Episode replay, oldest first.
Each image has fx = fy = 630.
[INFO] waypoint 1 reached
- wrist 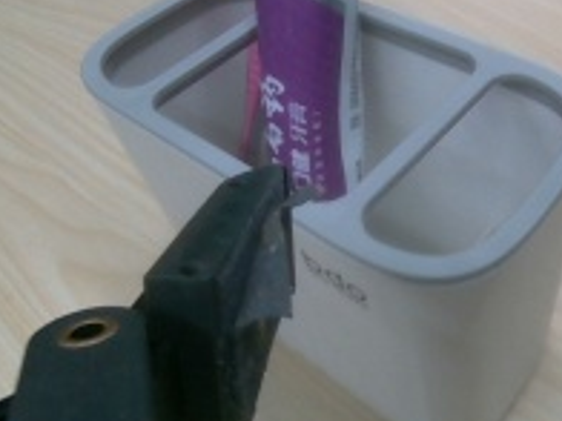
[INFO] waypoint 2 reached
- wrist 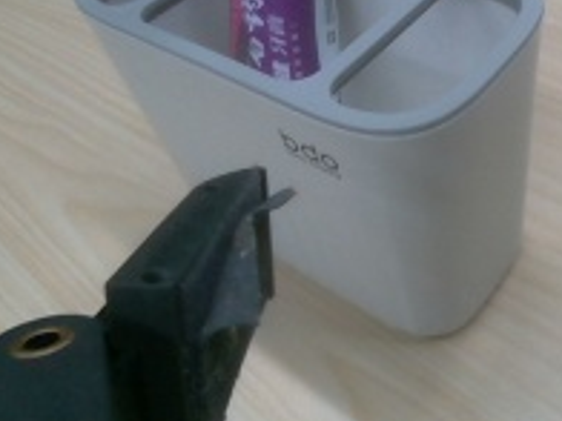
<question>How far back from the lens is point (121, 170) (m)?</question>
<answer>~0.331 metres</answer>
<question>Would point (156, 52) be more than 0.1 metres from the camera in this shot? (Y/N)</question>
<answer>Y</answer>
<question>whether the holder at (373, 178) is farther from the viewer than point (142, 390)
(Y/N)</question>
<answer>Y</answer>
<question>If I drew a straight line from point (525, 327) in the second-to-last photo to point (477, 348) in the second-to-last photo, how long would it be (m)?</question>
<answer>~0.031 metres</answer>
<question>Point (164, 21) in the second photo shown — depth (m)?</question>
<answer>~0.209 metres</answer>
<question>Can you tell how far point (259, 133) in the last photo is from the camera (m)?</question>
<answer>~0.183 metres</answer>
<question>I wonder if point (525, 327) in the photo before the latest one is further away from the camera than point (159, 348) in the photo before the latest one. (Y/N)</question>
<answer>Y</answer>
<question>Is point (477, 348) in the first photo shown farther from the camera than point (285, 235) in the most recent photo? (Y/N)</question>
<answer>N</answer>
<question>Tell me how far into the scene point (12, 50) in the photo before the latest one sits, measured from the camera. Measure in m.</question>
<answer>~0.439 metres</answer>
